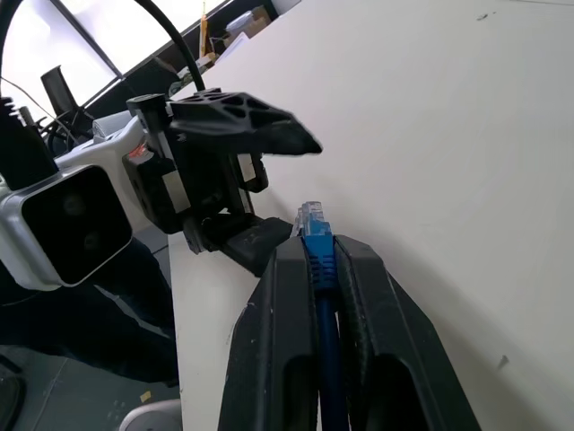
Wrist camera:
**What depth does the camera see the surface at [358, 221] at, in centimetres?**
23.3 cm

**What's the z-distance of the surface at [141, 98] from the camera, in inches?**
6.2 in

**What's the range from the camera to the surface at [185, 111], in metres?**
0.145 m

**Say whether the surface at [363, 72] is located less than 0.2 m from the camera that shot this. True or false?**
false

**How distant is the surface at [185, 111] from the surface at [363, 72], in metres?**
0.265 m

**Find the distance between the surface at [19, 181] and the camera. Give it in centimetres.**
15.1 cm

